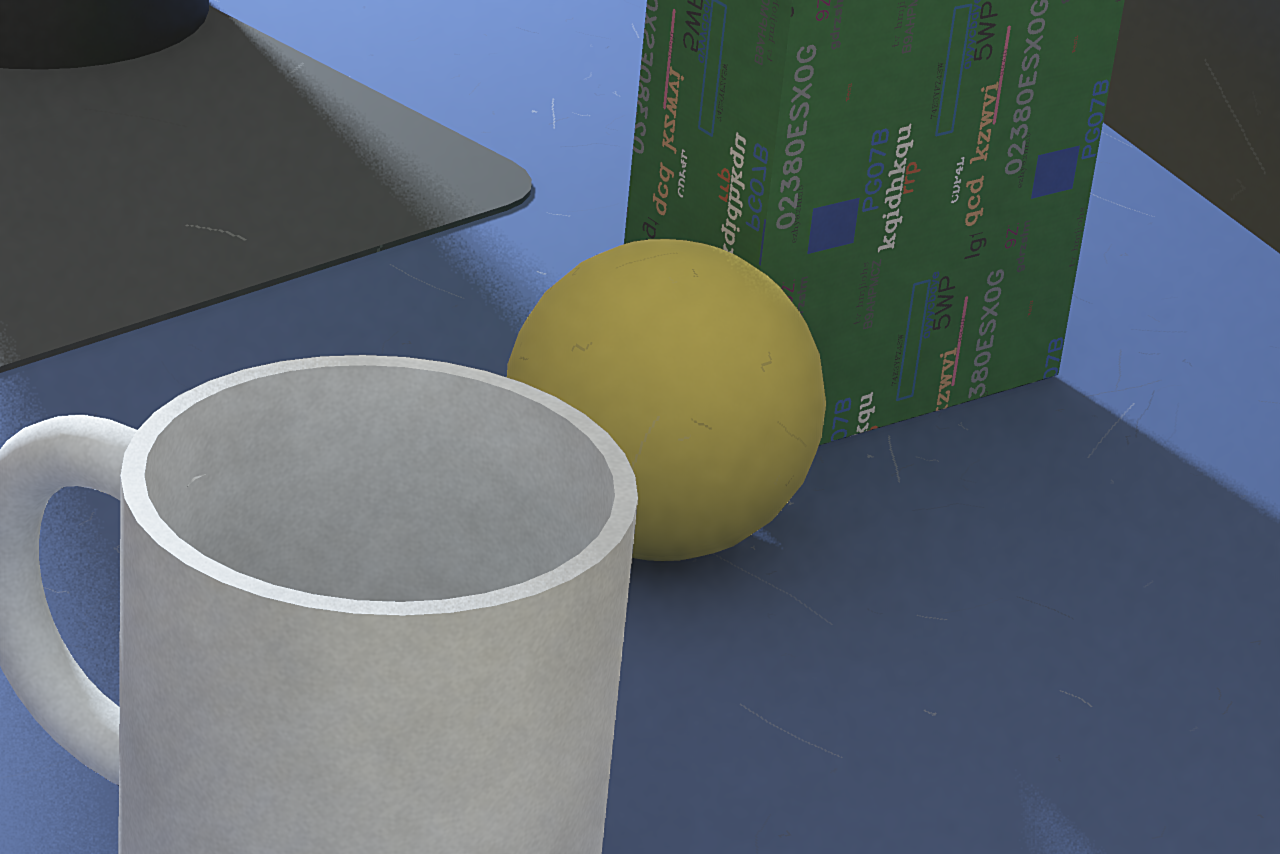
From this vantage point, how far off is the mug @ (335, 680)? Answer in inches. Return JSON.
Answer: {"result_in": 14.4}
Given the surface at (987, 670) and the surface at (395, 594), return the one closer to the camera. Return JSON.
Answer: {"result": "surface at (395, 594)"}
Say the depth of the ball @ (684, 385). Answer in inches. Return JSON.
Answer: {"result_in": 19.7}
i need the depth for the surface at (710, 137)
Answer in inches. Return JSON.
Answer: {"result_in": 21.6}
Check which of the surface at (419, 394) and the surface at (965, 450) is farther from the camera. Return JSON.
Answer: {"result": "surface at (965, 450)"}
